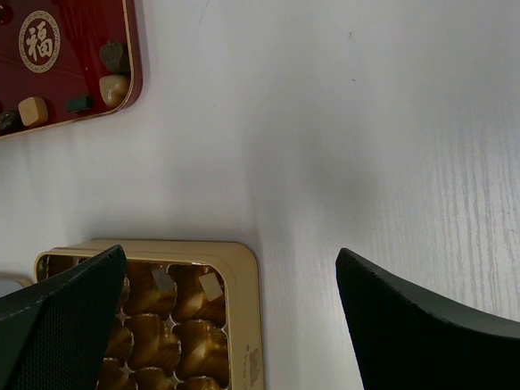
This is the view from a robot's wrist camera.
the gold tin at (182, 368) fingertip range (centimeters) ... 14.7
